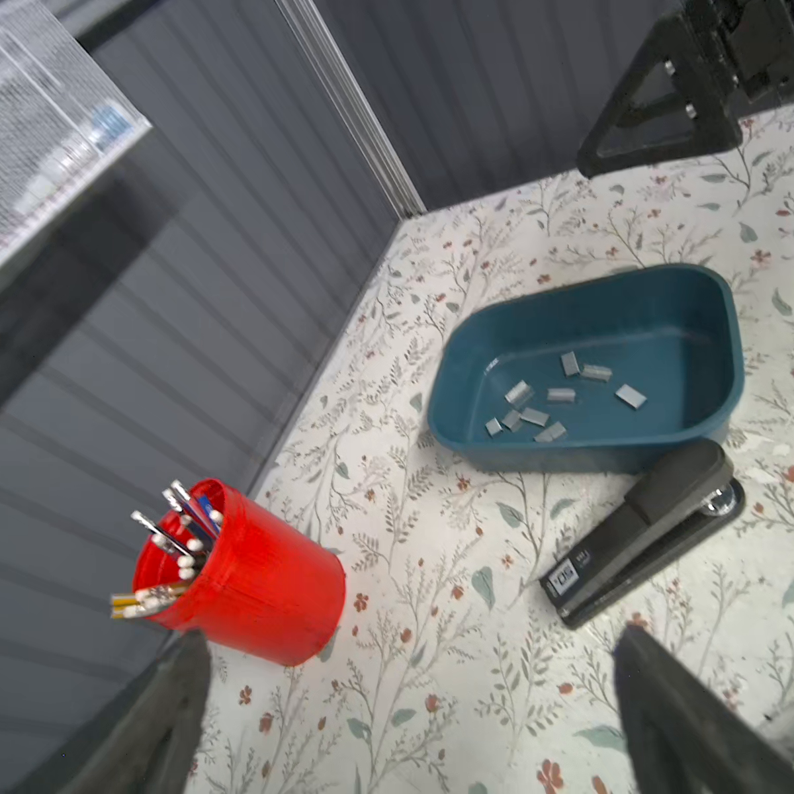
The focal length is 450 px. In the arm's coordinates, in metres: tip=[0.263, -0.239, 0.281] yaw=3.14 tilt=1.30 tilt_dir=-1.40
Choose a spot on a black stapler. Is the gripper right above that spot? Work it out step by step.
Black stapler: pixel (649, 530)
Going straight down, the gripper lands at: (655, 789)
Gap right in the picture ≈ 0.049 m
Gap up in the picture ≈ 0.113 m
Picture right, in the arm's axes = (cos(yaw), sin(yaw)) = (cos(3.14), sin(3.14)) = (-1.000, 0.002)
Picture up, in the arm's axes = (-sin(yaw), cos(yaw)) = (-0.002, -1.000)
Move = gap right × picture right + gap up × picture up = 0.049 × (-1.000, 0.002) + 0.113 × (-0.002, -1.000) = (-0.049, -0.113) m
Goal = tip + move = (0.263, -0.239) + (-0.049, -0.113) = (0.214, -0.352) m
Distance to move = √((-0.049)² + (-0.113)²) = 0.123 m
Lined up (within 0.02 m)? 0.123 ≥ 0.02, so no
